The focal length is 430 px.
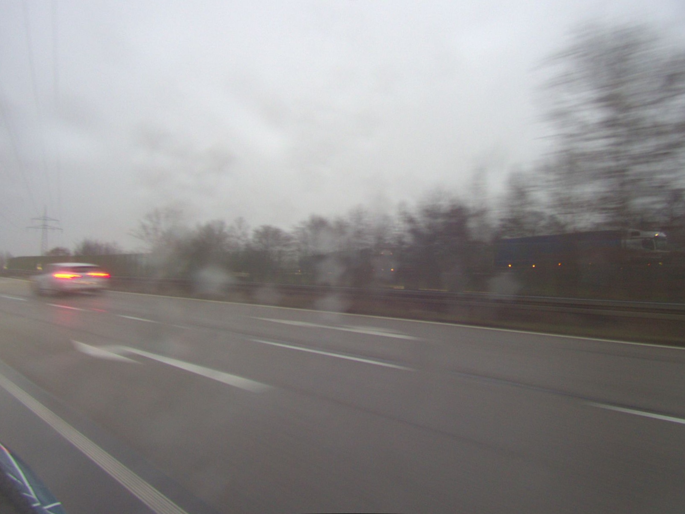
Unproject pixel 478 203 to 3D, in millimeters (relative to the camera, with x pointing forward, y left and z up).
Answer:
(26281, -8469, 3208)

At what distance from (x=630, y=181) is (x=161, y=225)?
181ft

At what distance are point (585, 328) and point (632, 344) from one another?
3.34 feet

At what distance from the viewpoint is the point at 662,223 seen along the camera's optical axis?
42.7ft

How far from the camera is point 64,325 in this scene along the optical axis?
414 inches

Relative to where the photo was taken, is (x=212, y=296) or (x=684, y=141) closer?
(x=684, y=141)

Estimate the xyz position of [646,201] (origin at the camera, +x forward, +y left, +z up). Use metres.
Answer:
(12.01, -8.74, 1.57)

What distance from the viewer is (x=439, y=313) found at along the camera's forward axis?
11.3 m

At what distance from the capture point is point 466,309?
10774mm

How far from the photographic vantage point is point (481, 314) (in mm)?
10687

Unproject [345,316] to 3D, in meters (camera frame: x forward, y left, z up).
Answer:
(11.35, -0.08, -1.54)

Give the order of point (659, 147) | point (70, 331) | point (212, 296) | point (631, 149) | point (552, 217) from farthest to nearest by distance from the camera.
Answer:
point (552, 217) > point (212, 296) > point (659, 147) > point (631, 149) > point (70, 331)

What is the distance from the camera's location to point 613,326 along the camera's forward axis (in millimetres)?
8832

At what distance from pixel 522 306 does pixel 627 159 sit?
6.19 m

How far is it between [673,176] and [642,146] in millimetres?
1663

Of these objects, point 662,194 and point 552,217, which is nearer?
point 662,194

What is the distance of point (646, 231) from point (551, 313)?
5315 millimetres

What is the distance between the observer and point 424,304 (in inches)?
434

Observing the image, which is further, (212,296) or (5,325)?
(212,296)

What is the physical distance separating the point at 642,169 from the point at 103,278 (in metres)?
19.9

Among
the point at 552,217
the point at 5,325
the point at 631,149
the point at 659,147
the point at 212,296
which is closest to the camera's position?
the point at 5,325

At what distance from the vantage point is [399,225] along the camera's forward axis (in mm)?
46443

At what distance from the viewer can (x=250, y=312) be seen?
42.3ft
